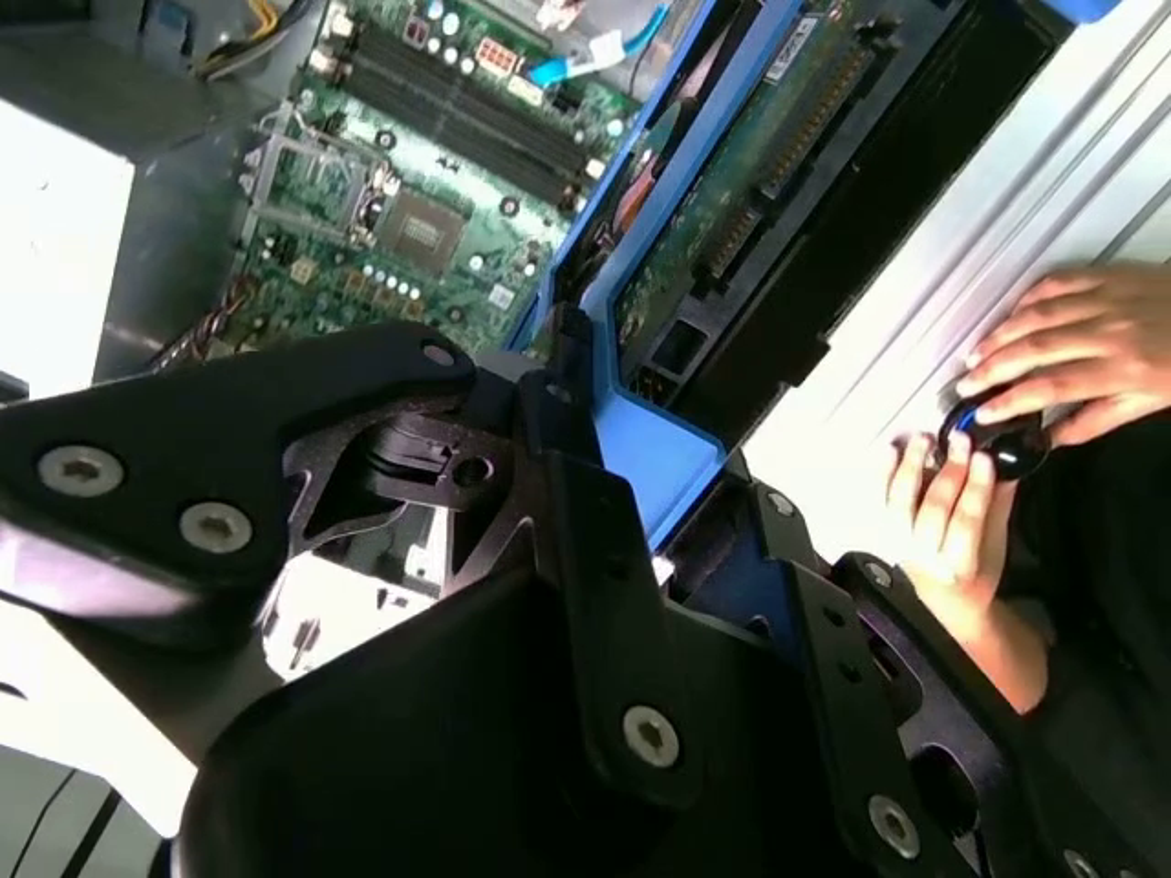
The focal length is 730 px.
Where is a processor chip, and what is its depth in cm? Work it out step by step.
Location: (421, 233)
Edges: (388, 215), (455, 248)
Apparent size = sqrt((455 - 388)^2 + (248 - 215)^2) = 75 px
Real size: about 4.2 cm
Depth = focal length * real size / apparent size = 730 * 4.2 / 75 = 40.9 cm
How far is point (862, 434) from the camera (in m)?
0.512
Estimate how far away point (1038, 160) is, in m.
0.412
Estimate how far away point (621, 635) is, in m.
0.075
